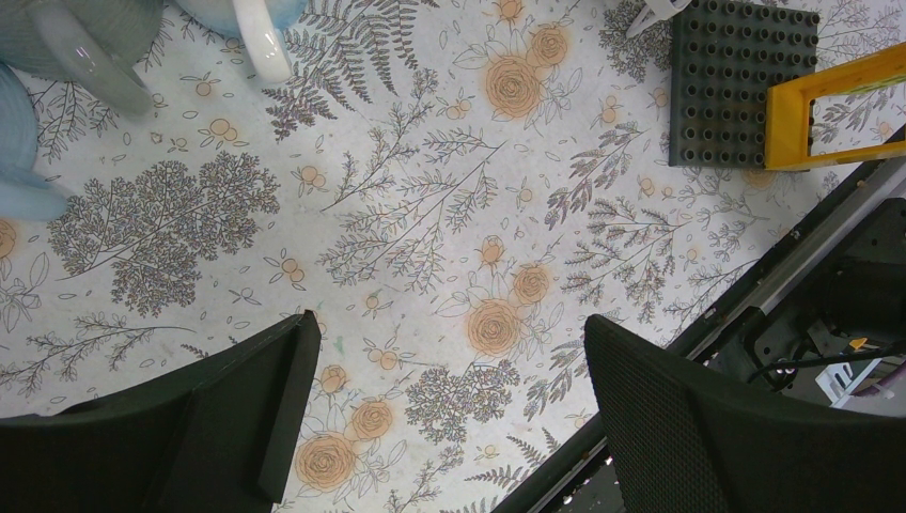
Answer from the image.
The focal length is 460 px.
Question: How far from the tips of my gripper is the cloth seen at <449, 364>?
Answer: 19 centimeters

